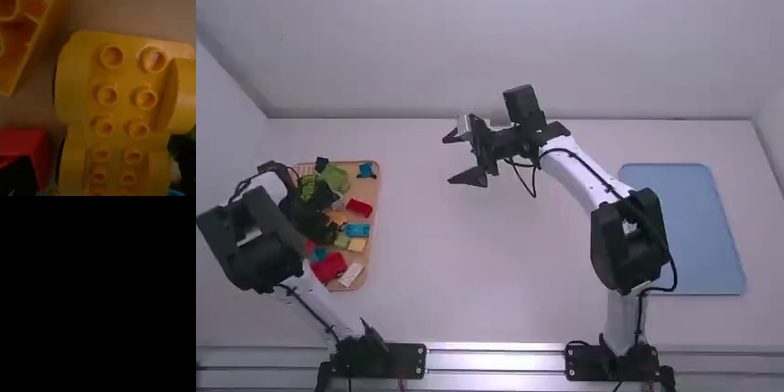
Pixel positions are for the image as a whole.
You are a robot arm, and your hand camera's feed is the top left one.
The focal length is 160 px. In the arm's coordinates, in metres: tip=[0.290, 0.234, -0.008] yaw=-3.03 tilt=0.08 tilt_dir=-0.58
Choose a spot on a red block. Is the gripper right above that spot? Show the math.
Red block: at (25, 149)
Going straight down, the gripper lands at: (110, 157)
Gap right in the image ≈ -0.043 m
Gap up in the image ≈ 0.014 m
Image right, in the arm's axes = (cos(yaw), sin(yaw)) = (cos(-3.03), sin(-3.03)) = (-0.994, -0.111)
Image up, in the arm's axes = (-sin(yaw), cos(yaw)) = (0.111, -0.994)
Move = gap right × image right + gap up × image up = -0.043 × (-0.994, -0.111) + 0.014 × (0.111, -0.994) = (0.044, -0.009) m
Target = tip + move = (0.290, 0.234) + (0.044, -0.009) = (0.334, 0.225) m
Length of the move = √(0.044² + (-0.009)²) = 0.045 m
Lined up (within 0.02 m)? 0.045 ≥ 0.02, so no
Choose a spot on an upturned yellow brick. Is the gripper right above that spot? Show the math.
Upturned yellow brick: at (17, 36)
Going straight down, the gripper lands at: (110, 157)
Gap right in the image ≈ -0.034 m
Gap up in the image ≈ 0.067 m
Image right, in the arm's axes = (cos(yaw), sin(yaw)) = (cos(-3.03), sin(-3.03)) = (-0.994, -0.111)
Image up, in the arm's axes = (-sin(yaw), cos(yaw)) = (0.111, -0.994)
Move = gap right × image right + gap up × image up = -0.034 × (-0.994, -0.111) + 0.067 × (0.111, -0.994) = (0.041, -0.063) m
Target = tip + move = (0.290, 0.234) + (0.041, -0.063) = (0.331, 0.171) m
Length of the move = √(0.041² + (-0.063)²) = 0.075 m
Lined up (within 0.02 m)? 0.075 ≥ 0.02, so no
